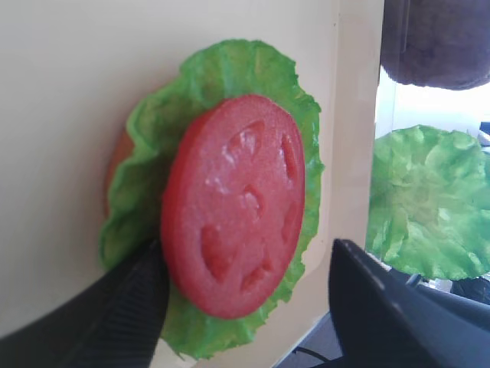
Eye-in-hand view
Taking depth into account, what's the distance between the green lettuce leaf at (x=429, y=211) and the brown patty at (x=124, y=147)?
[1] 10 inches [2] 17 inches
1
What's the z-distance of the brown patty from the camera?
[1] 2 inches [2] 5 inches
2
